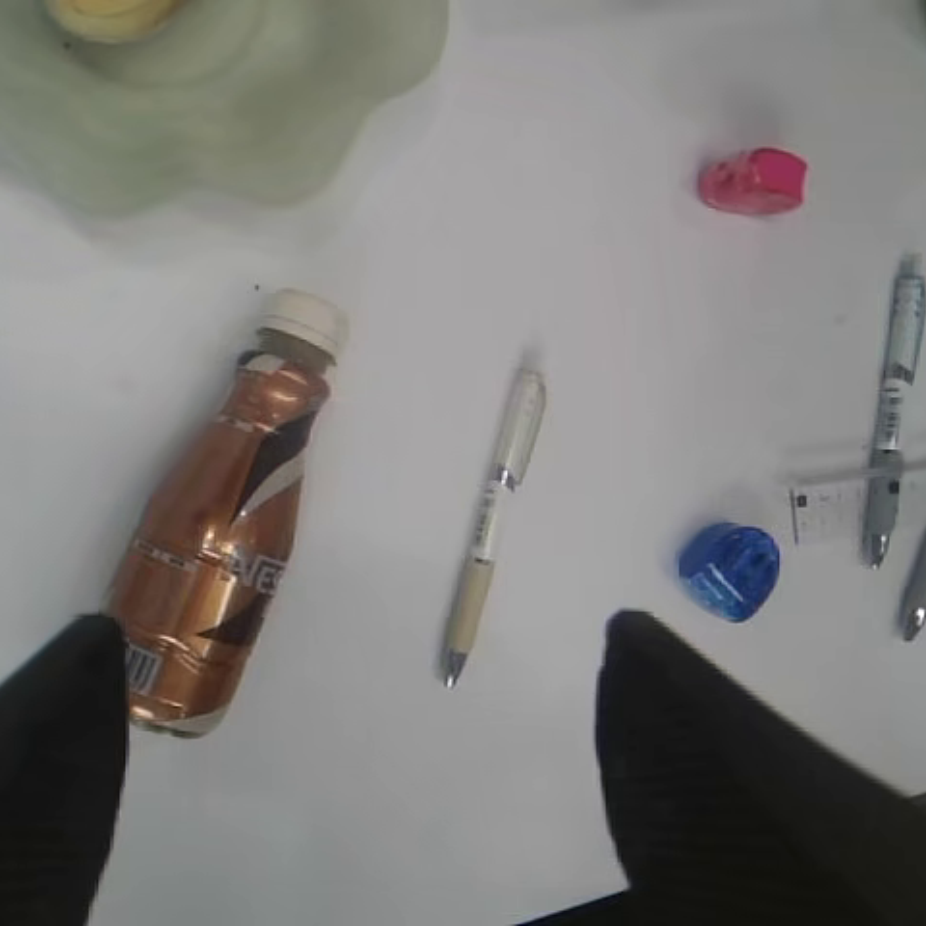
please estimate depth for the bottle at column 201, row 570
32.8 cm
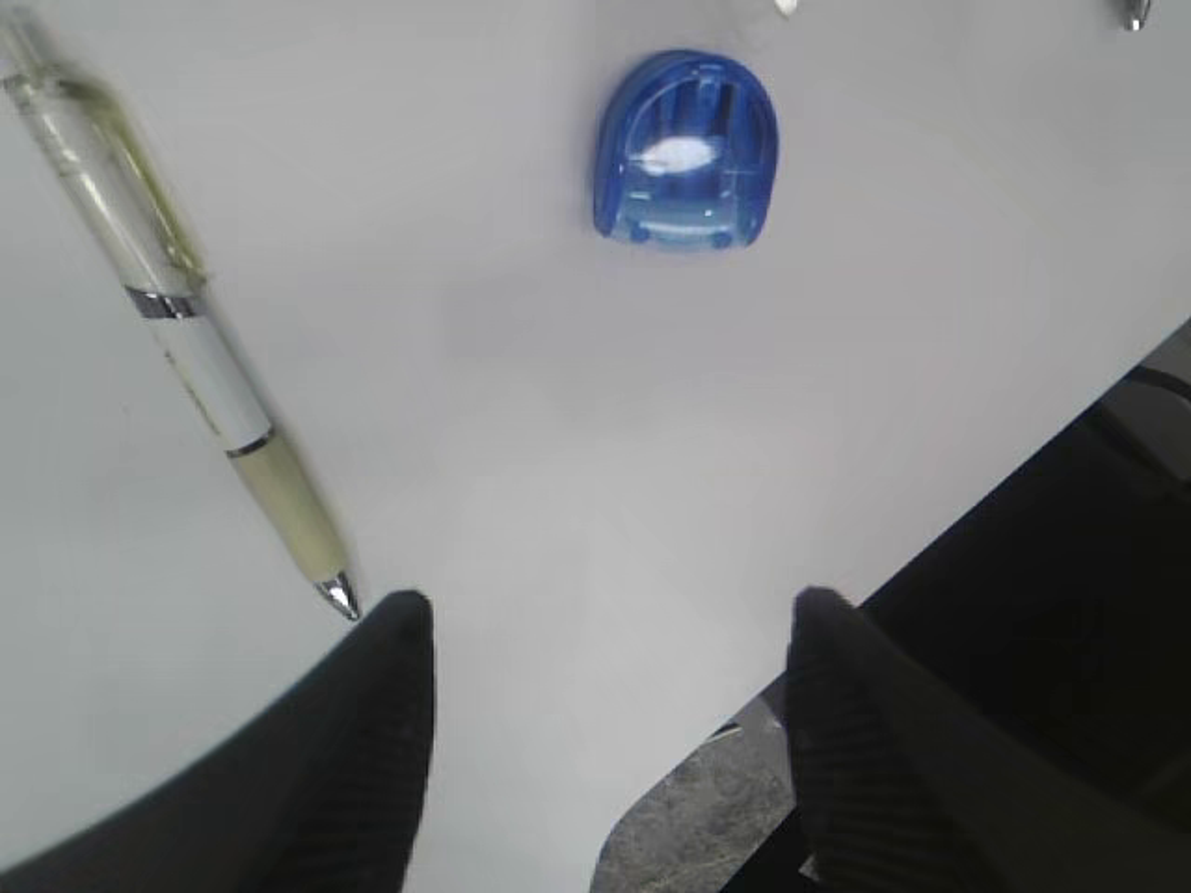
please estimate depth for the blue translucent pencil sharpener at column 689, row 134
18.4 cm
